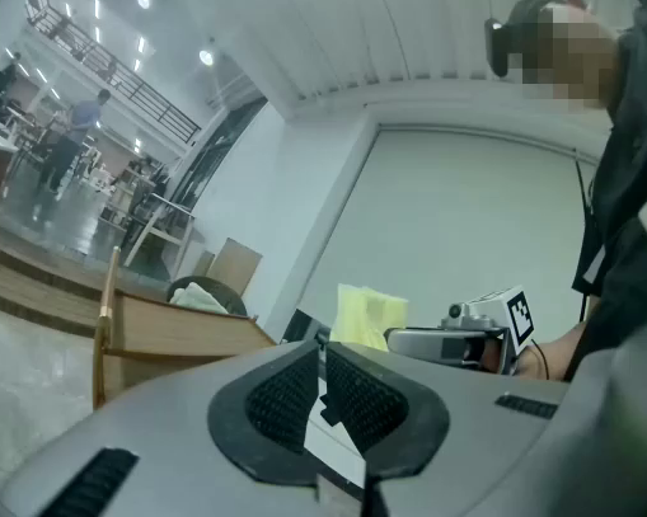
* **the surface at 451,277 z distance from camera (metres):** 0.96
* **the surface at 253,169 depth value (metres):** 2.04
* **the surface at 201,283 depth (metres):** 1.22
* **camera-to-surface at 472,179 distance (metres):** 1.04
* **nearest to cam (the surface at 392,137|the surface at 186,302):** surface at 186,302
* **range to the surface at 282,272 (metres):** 1.31
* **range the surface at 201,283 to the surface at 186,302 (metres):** 0.27
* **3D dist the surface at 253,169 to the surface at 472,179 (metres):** 2.14
